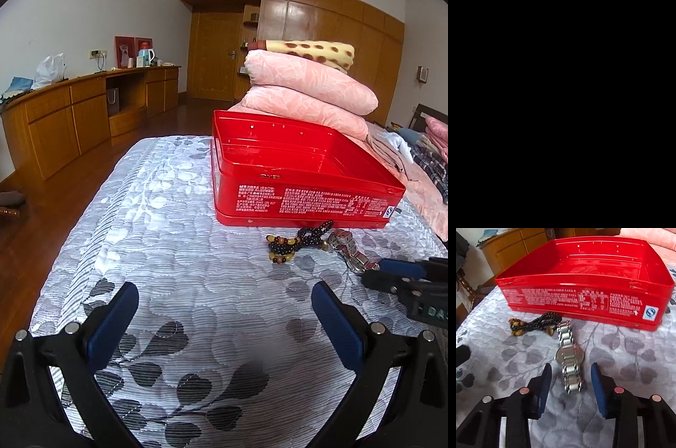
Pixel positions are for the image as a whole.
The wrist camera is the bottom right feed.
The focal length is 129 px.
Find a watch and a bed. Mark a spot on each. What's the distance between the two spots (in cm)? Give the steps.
Watch: pixel (570, 358), depth ≈ 13.0 cm
Bed: pixel (633, 378), depth ≈ 11.2 cm
Offset in the image plane ≈ 6.7 cm
Depth offset = 13.0 - 11.2 = 1.8 cm
Distance = √(offset in the image plane² + depth offset²) = √(6.7² + 1.8²) = 6.9 cm
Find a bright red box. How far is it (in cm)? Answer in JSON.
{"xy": [586, 301], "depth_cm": 14.4}
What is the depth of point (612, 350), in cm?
13.8
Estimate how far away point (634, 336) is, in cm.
14.3
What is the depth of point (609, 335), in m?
0.151
